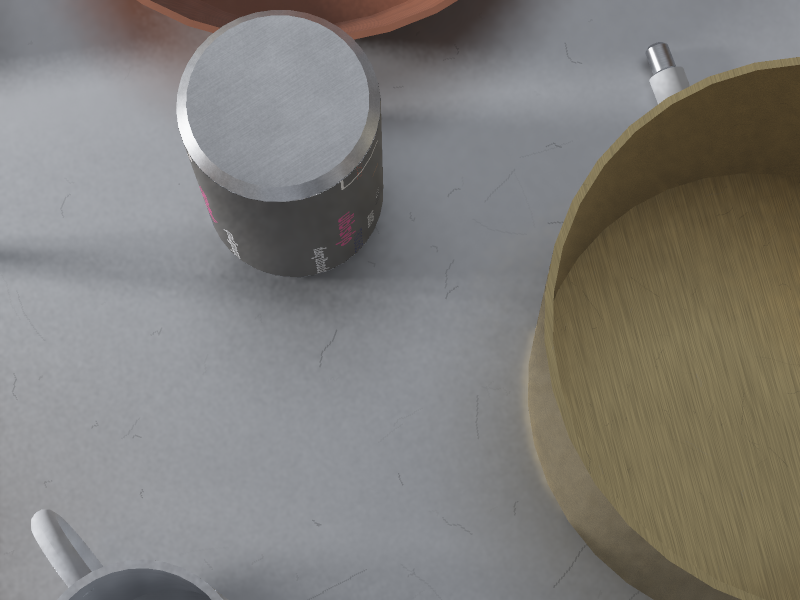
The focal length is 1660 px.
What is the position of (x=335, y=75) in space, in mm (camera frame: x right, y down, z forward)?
(-23, -81, 598)

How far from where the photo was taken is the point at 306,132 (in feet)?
1.945

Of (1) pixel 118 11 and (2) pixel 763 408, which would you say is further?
(1) pixel 118 11

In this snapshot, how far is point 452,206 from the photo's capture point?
0.701 meters

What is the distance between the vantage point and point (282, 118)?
1.949ft

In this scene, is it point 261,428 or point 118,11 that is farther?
point 118,11

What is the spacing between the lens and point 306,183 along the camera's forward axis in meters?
0.588

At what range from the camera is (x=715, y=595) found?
22.16 inches

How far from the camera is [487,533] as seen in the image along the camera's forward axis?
66.6cm

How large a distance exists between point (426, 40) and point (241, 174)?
0.163 meters

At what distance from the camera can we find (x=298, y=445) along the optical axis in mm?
675

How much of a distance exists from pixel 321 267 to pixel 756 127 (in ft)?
0.601

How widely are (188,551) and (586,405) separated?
171mm

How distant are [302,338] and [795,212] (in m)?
0.213

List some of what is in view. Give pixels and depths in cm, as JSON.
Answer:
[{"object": "mug", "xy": [111, 577], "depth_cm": 58.2}]

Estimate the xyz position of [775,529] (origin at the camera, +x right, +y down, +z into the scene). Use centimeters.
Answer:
(15.0, 9.2, 66.3)

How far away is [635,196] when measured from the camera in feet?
2.236

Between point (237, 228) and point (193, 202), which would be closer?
point (237, 228)
